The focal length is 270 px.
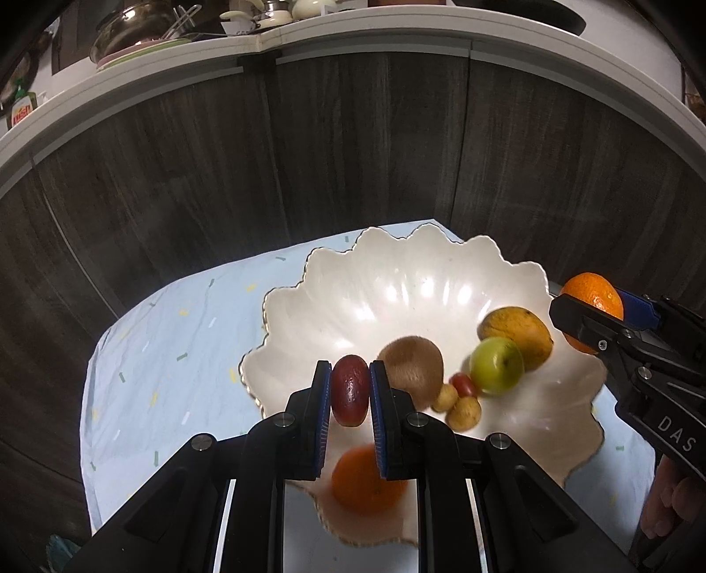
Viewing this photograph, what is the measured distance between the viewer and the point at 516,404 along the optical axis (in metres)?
0.195

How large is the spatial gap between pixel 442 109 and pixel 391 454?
405mm

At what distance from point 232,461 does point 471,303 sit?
261 millimetres

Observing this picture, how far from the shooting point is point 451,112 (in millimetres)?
294

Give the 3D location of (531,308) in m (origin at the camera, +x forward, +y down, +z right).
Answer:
(0.226, 0.009, 0.180)

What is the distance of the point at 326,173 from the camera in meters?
0.487

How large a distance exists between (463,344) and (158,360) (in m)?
0.326

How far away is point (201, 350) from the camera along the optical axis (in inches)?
10.11

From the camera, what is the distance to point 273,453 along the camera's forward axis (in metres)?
0.064

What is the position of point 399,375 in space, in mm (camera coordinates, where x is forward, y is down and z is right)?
(177, 52, 34)

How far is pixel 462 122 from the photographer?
29.6 cm

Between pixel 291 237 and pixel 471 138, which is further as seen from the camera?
pixel 291 237

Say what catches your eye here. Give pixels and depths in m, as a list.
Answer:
- small red tomato [464,384]: 0.199 m
- brown kiwi [413,368]: 0.178 m
- yellow-brown mango-like fruit [516,335]: 0.204 m
- scalloped bowl [411,282]: 0.281 m
- pale blue cloth [177,335]: 0.269 m
- green apple [497,364]: 0.183 m

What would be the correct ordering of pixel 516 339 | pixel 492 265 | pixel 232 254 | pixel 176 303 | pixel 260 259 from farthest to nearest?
pixel 232 254 > pixel 260 259 > pixel 176 303 > pixel 492 265 > pixel 516 339

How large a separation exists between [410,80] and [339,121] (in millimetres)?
150

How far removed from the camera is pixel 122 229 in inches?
11.90

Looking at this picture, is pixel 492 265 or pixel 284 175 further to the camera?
pixel 284 175

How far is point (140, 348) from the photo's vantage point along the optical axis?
252mm
